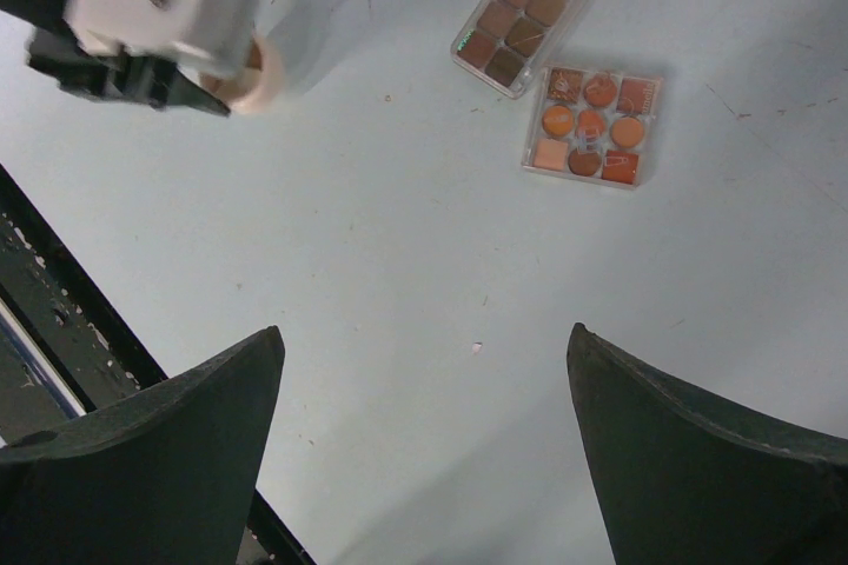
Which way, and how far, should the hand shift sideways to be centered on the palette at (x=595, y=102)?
Right 4.0 in
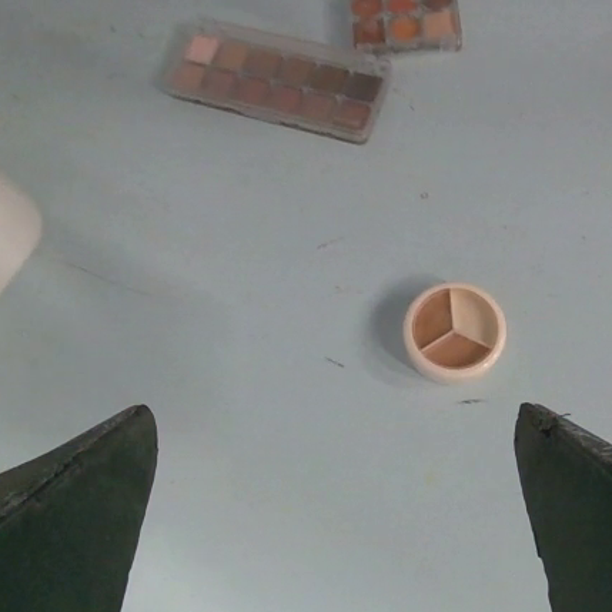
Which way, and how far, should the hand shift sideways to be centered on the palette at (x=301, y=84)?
Left 0.8 in
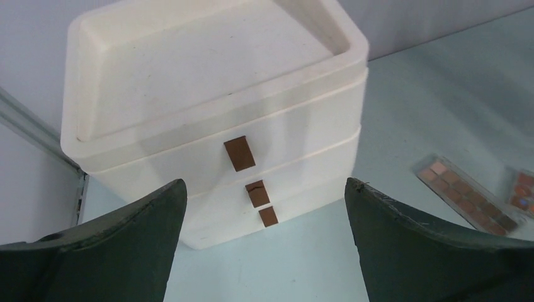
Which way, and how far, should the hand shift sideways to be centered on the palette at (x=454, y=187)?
Right 10.8 in
